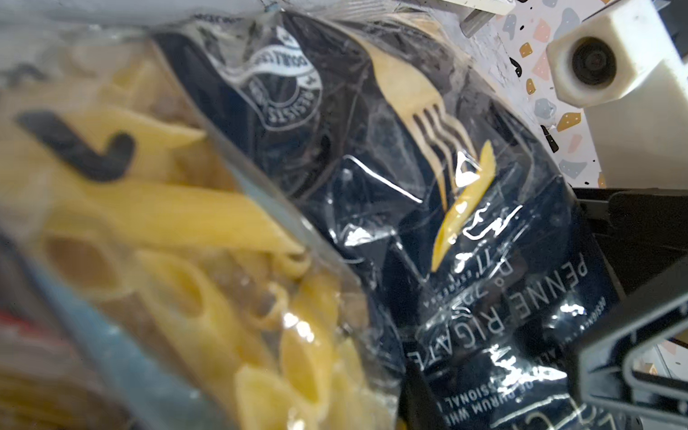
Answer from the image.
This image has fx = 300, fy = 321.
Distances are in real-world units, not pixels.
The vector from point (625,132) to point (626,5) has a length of 4.7 cm.
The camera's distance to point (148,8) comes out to 19.3 cm.
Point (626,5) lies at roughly 9.9 cm from the camera.
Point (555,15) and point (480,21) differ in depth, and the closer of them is point (480,21).
